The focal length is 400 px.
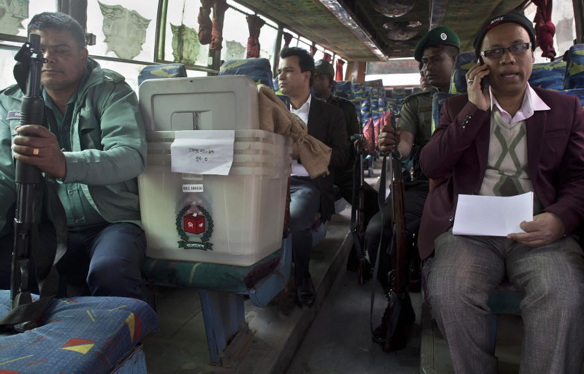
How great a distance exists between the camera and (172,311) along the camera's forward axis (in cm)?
216

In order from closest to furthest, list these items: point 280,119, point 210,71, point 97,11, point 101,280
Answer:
point 101,280 → point 280,119 → point 97,11 → point 210,71

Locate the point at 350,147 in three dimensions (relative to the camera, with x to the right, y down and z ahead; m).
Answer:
(0.44, -0.30, 3.01)

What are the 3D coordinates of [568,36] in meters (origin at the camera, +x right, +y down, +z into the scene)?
(3.25, -1.77, 4.70)

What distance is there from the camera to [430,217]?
5.10 feet

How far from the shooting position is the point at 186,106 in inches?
54.7

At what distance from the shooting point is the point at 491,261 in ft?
4.41

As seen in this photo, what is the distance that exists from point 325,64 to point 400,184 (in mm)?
2112

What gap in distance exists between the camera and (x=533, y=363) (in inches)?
44.7

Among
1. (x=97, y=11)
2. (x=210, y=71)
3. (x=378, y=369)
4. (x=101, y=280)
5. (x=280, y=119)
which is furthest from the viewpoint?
(x=210, y=71)

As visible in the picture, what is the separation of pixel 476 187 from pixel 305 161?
25.6 inches

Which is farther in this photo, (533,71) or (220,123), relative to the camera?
(533,71)

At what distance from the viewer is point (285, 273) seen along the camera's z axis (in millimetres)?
1713

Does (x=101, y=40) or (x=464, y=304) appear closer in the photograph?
(x=464, y=304)

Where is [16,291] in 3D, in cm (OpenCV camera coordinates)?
(-66, 25, 96)

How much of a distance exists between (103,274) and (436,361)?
1241 mm

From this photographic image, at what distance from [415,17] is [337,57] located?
177 inches

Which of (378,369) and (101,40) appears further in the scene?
(101,40)

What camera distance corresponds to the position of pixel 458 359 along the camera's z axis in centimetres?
124

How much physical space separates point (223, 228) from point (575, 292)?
3.53 feet

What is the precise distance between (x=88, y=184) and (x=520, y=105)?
156 cm

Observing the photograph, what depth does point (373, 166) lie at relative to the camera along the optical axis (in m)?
7.80

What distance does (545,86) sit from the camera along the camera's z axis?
6.04ft
